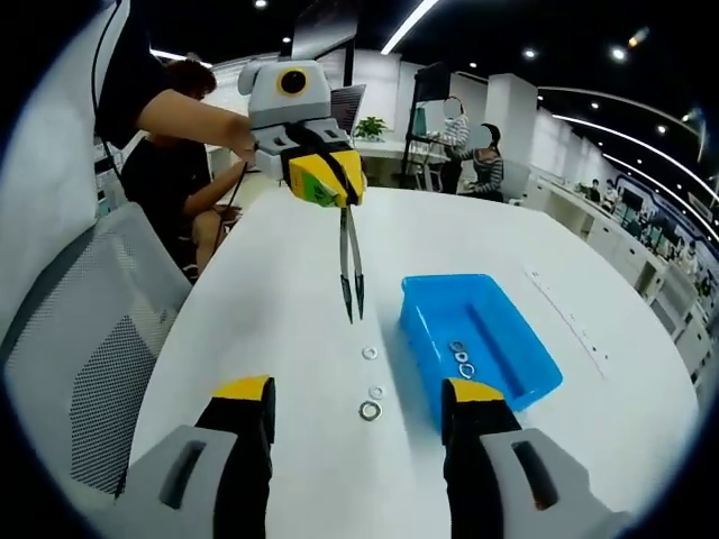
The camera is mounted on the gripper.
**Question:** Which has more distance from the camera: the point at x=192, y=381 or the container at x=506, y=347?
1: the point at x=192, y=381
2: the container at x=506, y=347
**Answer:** 2

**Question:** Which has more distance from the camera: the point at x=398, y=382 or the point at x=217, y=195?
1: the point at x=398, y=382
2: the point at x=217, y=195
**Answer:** 2

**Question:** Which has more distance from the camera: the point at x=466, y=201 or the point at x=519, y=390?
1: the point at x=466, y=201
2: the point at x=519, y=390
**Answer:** 1

